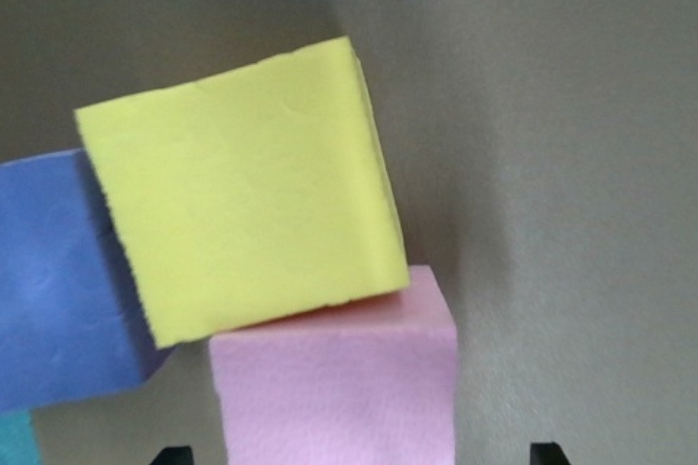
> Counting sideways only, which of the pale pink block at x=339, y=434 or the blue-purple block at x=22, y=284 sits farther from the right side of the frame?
the blue-purple block
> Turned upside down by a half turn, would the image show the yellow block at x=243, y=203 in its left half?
no
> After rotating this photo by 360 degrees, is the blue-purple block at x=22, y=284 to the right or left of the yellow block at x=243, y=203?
left
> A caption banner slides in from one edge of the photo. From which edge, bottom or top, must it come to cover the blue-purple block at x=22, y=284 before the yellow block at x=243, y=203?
bottom
